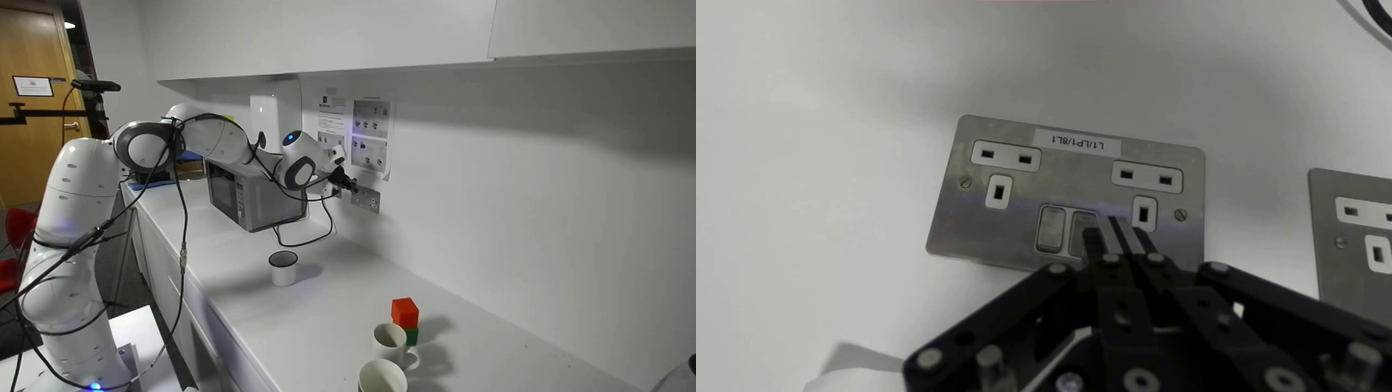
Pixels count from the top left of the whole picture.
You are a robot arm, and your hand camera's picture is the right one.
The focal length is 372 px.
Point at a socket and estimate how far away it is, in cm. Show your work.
Pixel: (1076, 182)
Edge pixels: (942, 185), (1203, 222)
Apparent size = sqrt((1203 - 942)^2 + (222 - 185)^2) = 264 px
True size ≈ 14.5 cm
Distance = focal length * true size / apparent size = 372 * 14.5 / 264 = 20.4 cm
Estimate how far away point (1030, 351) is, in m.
0.103
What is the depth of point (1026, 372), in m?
0.103
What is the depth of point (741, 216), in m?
0.204
